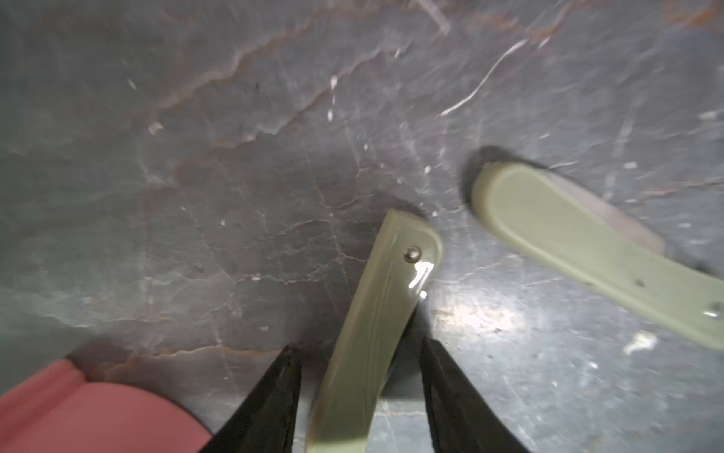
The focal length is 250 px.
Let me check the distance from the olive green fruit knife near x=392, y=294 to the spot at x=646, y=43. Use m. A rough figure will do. 0.11 m.
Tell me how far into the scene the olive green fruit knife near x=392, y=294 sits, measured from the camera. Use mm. 84 mm.
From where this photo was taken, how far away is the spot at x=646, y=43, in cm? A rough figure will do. 8 cm.
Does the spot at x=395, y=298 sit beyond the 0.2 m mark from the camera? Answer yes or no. No.
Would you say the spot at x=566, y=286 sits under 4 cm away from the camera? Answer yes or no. No.
